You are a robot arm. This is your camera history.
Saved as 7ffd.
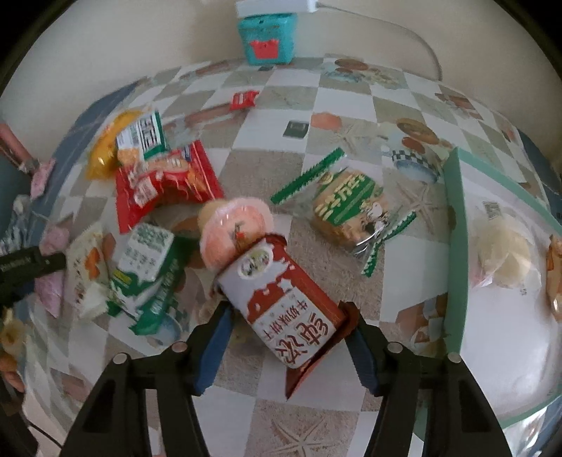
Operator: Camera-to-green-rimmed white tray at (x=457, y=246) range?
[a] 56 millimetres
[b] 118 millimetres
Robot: b
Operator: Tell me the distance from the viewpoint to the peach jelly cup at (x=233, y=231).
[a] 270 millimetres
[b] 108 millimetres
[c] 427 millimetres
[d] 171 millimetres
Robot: b
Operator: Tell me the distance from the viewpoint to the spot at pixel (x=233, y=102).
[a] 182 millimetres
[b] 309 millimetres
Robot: a
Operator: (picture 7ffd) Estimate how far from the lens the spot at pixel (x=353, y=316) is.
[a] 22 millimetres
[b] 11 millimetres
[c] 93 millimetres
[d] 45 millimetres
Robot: c
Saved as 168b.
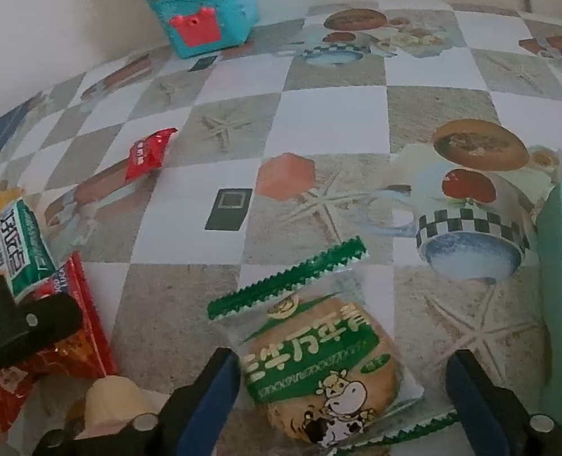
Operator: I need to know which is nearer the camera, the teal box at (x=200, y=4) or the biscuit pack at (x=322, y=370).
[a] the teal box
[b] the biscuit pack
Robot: b
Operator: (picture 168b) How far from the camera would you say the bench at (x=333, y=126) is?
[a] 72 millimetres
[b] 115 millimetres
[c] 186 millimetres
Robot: c
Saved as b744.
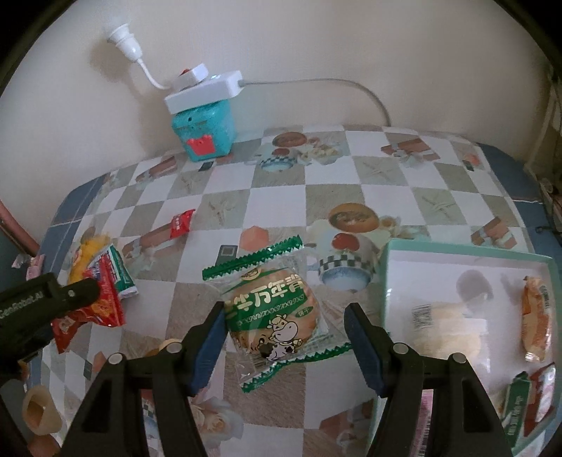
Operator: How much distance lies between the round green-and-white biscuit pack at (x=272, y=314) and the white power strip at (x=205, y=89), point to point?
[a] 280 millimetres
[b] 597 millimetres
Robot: a
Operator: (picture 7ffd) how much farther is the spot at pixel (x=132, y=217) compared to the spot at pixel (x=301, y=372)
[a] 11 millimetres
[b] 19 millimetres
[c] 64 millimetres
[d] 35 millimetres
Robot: d
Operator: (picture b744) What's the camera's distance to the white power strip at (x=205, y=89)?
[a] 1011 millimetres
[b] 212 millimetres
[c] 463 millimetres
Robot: b
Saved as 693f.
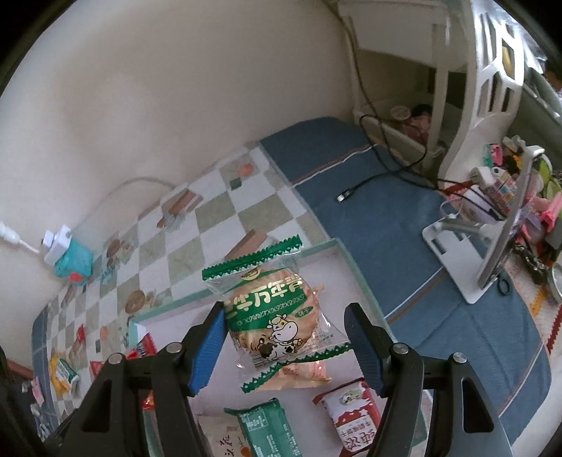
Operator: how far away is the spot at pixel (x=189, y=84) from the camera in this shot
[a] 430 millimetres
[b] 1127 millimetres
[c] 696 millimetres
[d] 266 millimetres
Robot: d
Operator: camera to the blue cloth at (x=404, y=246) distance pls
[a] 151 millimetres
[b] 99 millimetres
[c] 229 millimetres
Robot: c
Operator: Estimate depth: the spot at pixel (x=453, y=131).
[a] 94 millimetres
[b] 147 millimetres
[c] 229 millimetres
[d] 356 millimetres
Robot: d
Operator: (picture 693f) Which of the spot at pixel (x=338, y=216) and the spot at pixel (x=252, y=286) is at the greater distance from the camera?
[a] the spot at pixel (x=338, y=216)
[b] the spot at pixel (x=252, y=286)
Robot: a
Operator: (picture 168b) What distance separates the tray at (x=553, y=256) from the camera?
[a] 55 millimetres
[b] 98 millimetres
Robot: b
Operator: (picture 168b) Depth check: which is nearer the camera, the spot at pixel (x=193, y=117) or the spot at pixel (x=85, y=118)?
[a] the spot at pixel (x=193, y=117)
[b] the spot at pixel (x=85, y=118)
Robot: a
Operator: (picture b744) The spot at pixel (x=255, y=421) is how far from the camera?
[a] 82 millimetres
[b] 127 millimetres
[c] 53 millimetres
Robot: b
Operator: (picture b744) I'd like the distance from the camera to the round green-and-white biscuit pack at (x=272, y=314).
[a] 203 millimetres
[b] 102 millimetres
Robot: b
